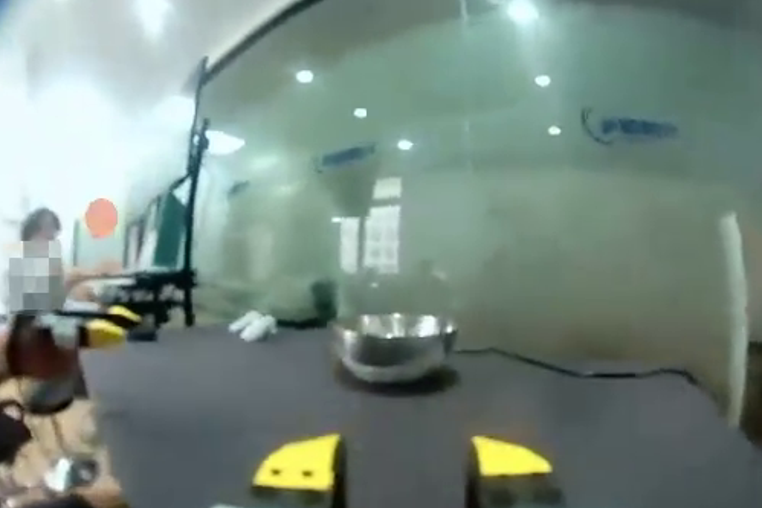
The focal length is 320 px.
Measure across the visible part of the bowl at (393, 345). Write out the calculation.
Physical size ≈ 16.7 cm
Opposite edges: (335, 348), (451, 348)
Apparent size = 451 - 335 = 116 px
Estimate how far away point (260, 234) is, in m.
1.200
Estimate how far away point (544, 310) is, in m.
0.677
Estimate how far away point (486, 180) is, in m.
0.726
